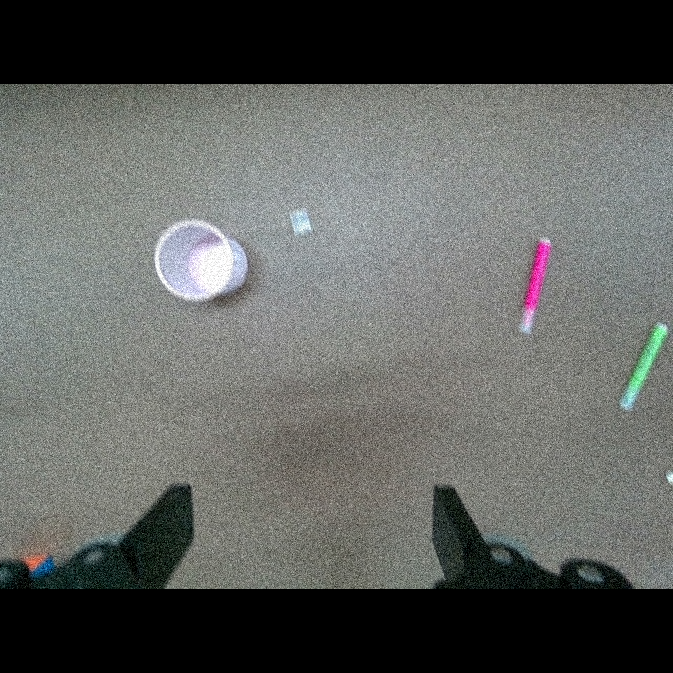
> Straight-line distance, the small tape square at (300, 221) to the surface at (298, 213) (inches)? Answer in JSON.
{"result_in": 0.4}
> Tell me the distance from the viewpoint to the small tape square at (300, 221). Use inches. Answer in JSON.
{"result_in": 21.8}
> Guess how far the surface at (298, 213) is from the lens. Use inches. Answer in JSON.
{"result_in": 21.7}
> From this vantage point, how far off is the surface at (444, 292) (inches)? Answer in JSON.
{"result_in": 22.5}
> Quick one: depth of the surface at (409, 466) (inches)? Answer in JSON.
{"result_in": 23.9}
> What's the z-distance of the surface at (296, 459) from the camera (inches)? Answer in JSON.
{"result_in": 23.7}
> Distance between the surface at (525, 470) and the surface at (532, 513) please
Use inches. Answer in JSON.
{"result_in": 2.9}
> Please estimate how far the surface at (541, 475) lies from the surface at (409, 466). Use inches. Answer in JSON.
{"result_in": 8.0}
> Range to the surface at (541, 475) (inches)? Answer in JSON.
{"result_in": 24.2}
